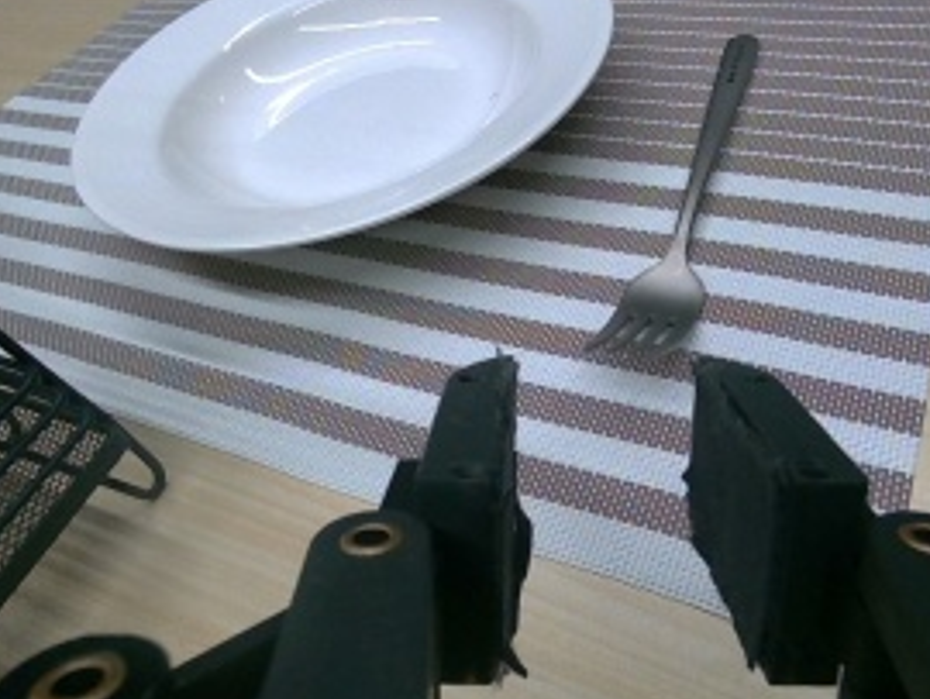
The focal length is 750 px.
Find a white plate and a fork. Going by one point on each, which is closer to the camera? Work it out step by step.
White plate: pixel (366, 77), depth ≈ 32.9 cm
Fork: pixel (659, 308), depth ≈ 22.3 cm
Compare the depths: 22.3 < 32.9
Closer: fork
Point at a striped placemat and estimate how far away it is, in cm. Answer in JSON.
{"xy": [284, 356], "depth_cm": 24.1}
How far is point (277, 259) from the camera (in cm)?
27.2
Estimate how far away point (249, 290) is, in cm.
26.4
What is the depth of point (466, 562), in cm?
7.6
